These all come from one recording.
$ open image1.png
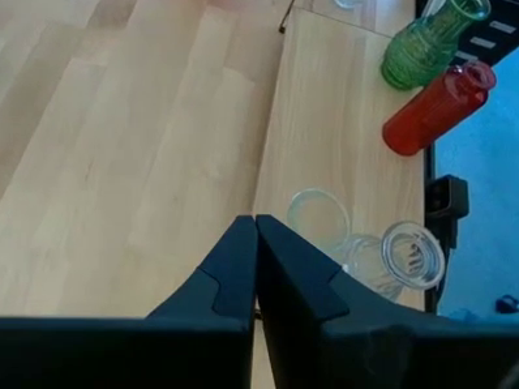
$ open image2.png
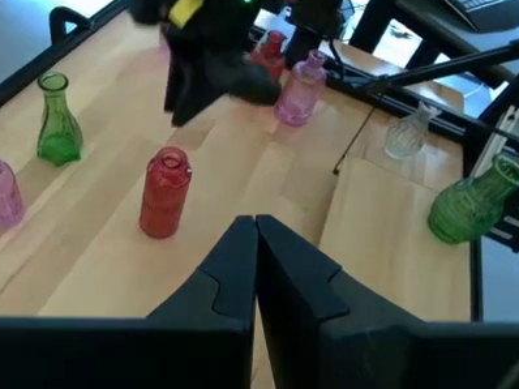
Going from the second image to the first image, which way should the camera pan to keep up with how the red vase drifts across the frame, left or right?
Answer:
right
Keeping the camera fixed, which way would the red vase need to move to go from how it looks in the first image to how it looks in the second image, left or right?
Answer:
left
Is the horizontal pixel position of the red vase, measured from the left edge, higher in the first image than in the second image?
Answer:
yes
